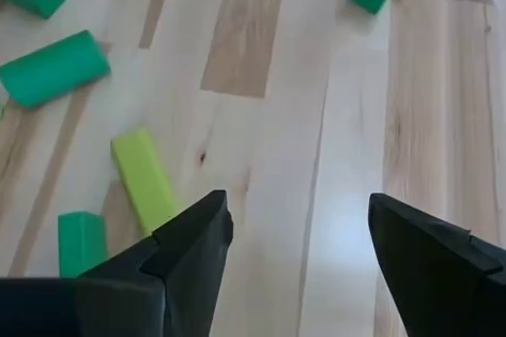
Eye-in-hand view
Compared with the left side of the image, does the right side show more or less of the green cylinder seen at <42, 75>?
[a] more [b] less
b
To find the green bar seen at <82, 245> in a copy of this photo flipped top-to-bottom, should you look on the left or right?
[a] right [b] left
b
Going to the green cylinder seen at <42, 75> and then back again, does the gripper move leftward first, in the camera's view?
[a] no [b] yes
b
